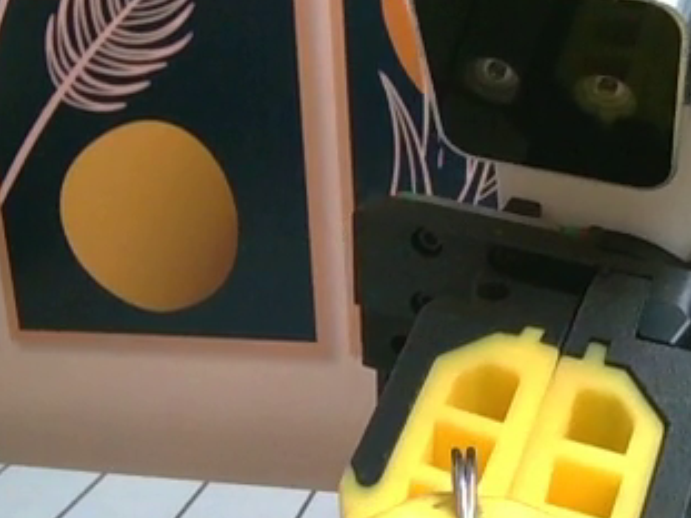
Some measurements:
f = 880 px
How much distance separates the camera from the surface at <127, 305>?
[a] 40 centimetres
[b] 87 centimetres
[b]
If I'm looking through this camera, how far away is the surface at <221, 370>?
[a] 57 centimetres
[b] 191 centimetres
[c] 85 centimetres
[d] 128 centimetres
[c]
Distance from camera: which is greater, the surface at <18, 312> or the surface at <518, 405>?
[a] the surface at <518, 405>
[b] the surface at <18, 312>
[b]
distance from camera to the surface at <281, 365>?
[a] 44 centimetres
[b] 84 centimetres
[b]
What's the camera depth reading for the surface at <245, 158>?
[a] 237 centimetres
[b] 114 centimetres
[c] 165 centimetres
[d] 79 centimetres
[d]
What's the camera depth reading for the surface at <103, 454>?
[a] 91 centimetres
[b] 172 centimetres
[a]
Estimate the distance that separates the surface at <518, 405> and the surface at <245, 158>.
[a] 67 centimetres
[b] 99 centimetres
[a]
